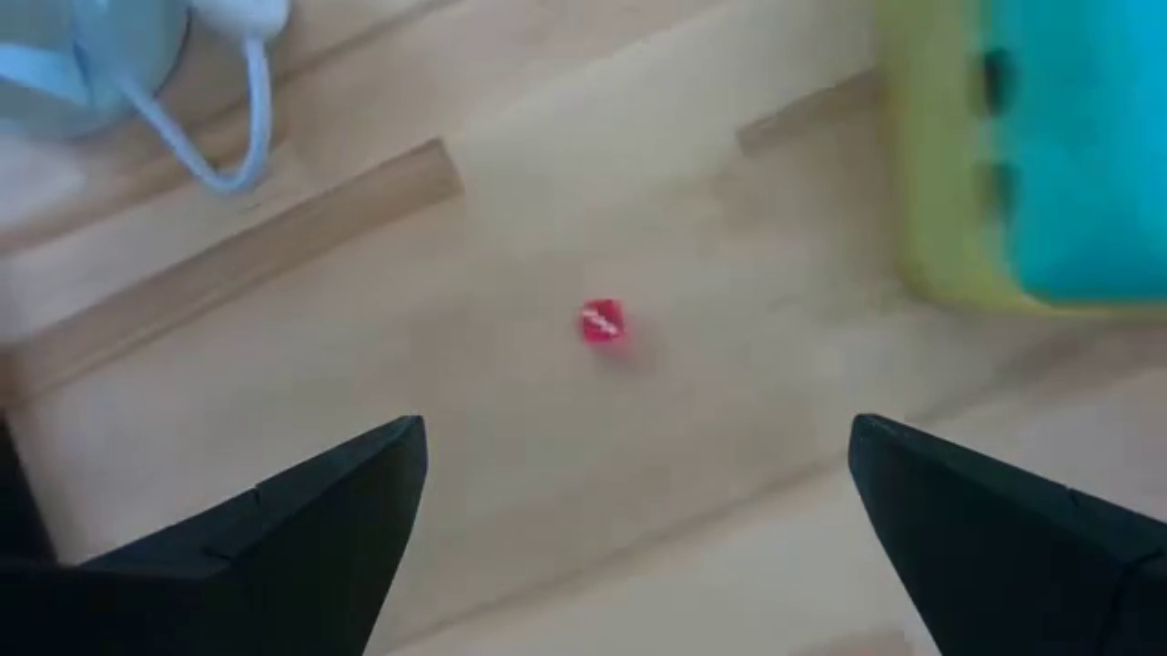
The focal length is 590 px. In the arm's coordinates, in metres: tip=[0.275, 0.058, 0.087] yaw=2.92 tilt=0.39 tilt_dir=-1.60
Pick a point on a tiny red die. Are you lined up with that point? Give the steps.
Tiny red die: pixel (602, 327)
Spot straight below the gripper: (640, 395)
Error right in the image: about -0.013 m
Error up in the image: about 0.024 m
Image right, in the arm's axes = (cos(yaw), sin(yaw)) = (cos(2.92), sin(2.92)) = (-0.976, 0.220)
Image up, in the arm's axes = (-sin(yaw), cos(yaw)) = (-0.220, -0.976)
Move = error right * image right + error up * image up = -0.013 * (-0.976, 0.220) + 0.024 * (-0.220, -0.976) = (0.007, -0.026) m
New position = tip + move = (0.275, 0.058) + (0.007, -0.026) = (0.282, 0.032) m
Length of the move = sqrt(0.007^2 + (-0.026)^2) = 0.027 m
Lined up (within 0.02 m)? 0.027 >= 0.02, so no
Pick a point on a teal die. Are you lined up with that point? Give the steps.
Teal die: pixel (1078, 148)
Spot straight below the gripper: (640, 395)
Error right in the image: about 0.091 m
Error up in the image: about 0.057 m
Image right, in the arm's axes = (cos(yaw), sin(yaw)) = (cos(2.92), sin(2.92)) = (-0.976, 0.220)
Image up, in the arm's axes = (-sin(yaw), cos(yaw)) = (-0.220, -0.976)
Move = error right * image right + error up * image up = 0.091 * (-0.976, 0.220) + 0.057 * (-0.220, -0.976) = (-0.101, -0.036) m
New position = tip + move = (0.275, 0.058) + (-0.101, -0.036) = (0.174, 0.022) m
Length of the move = sqrt((-0.101)^2 + (-0.036)^2) = 0.107 m
Lined up (within 0.02 m)? 0.107 >= 0.02, so no
